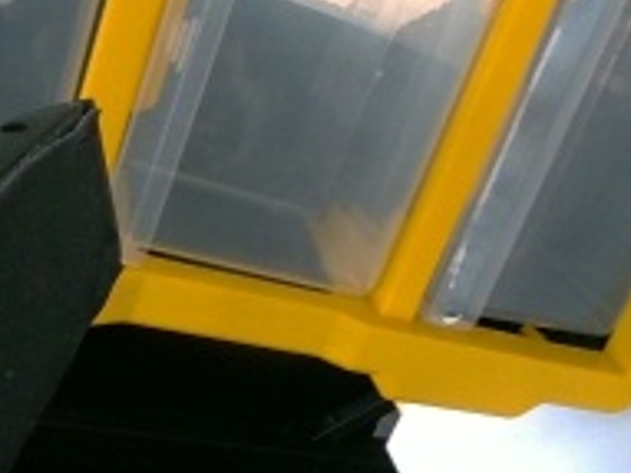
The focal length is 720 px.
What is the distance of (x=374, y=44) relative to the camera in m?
0.184

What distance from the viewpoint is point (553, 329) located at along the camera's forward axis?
24.2cm

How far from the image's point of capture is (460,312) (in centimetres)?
21.5

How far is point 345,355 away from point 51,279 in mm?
133

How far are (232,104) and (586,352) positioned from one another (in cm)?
15.0

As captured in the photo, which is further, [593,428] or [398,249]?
[593,428]

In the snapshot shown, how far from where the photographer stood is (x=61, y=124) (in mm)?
91

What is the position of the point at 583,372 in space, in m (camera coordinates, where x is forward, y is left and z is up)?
(0.233, -0.089, -0.045)

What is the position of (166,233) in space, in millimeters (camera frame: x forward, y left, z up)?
(191, 38, 1)

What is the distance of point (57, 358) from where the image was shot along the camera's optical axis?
0.089 metres

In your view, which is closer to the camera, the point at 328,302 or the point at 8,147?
the point at 8,147

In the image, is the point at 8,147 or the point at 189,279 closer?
the point at 8,147

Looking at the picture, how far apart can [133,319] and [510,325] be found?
12.1 cm

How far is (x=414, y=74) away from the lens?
0.622 ft

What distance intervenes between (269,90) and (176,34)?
2.7 cm

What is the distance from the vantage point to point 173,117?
17.4cm

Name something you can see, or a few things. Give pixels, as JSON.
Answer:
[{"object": "clear drawers", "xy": [318, 90]}]

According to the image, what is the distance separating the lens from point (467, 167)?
199 millimetres
